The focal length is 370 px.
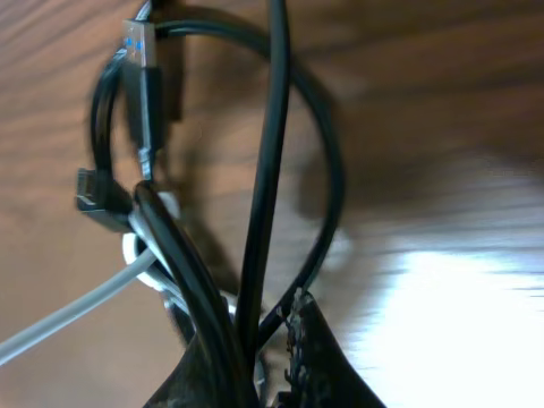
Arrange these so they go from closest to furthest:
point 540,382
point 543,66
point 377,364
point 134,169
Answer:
point 543,66
point 540,382
point 377,364
point 134,169

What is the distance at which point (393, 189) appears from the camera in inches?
4.25

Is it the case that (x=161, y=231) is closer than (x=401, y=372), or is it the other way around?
(x=161, y=231)

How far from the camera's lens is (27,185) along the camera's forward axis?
0.670ft

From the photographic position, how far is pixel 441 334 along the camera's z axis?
0.377 feet

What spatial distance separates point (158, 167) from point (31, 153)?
9.6cm

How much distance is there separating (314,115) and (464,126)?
0.131 feet

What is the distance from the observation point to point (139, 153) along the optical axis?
14.1 cm

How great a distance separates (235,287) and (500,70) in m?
0.113

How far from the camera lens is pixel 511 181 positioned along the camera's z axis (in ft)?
0.307

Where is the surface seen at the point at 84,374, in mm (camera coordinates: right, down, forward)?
(-129, 117, 245)

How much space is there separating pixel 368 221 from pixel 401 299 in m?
0.027

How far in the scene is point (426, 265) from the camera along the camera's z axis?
0.362ft

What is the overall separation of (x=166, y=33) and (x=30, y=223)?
161mm

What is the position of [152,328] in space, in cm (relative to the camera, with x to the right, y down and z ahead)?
(-6.2, 6.4, 18.8)

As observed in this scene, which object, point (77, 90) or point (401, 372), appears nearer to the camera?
point (401, 372)

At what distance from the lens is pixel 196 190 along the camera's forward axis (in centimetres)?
14.4

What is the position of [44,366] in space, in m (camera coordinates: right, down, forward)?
(-0.177, 0.127, 0.276)

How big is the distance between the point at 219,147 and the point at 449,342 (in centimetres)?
9.8

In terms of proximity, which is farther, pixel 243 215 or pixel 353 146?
pixel 243 215

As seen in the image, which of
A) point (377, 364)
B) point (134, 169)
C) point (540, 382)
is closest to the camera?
point (540, 382)

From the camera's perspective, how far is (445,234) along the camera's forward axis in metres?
0.105

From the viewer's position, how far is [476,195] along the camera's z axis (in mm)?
98
